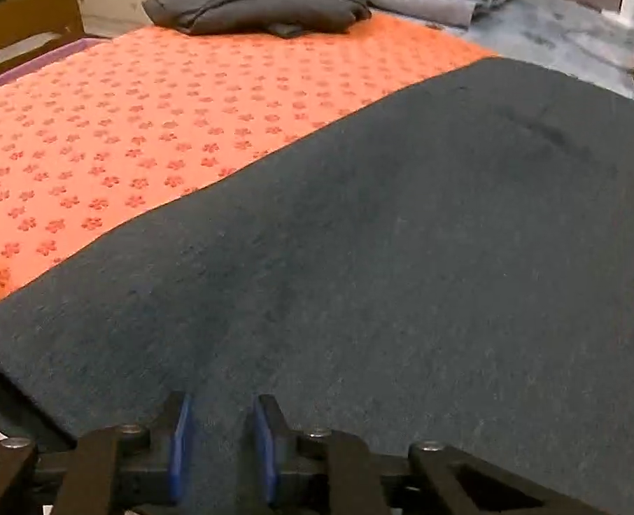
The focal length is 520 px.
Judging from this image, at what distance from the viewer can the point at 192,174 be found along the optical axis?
1.033 ft

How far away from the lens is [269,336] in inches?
6.57

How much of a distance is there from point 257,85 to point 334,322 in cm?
29.9

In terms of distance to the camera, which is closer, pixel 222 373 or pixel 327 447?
pixel 327 447

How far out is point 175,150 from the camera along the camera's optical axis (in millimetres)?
335

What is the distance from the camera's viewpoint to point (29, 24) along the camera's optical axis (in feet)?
2.724

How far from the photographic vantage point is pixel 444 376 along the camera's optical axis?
6.54 inches

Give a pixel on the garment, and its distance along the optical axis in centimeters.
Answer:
(375, 261), 22.1 centimeters

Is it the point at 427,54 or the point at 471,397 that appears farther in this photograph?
the point at 427,54

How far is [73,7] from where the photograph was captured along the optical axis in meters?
0.879

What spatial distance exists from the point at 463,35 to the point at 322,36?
183 mm

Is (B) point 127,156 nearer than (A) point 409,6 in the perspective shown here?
Yes

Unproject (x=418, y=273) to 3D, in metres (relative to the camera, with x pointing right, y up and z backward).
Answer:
(0.042, -0.006, -0.215)

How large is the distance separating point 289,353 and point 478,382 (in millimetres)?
64

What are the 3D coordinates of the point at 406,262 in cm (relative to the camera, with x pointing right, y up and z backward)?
(3.8, -0.2, -22.0)

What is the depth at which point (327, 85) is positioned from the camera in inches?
16.79

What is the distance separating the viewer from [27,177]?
0.309m

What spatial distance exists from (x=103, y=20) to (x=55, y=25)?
2.501 metres
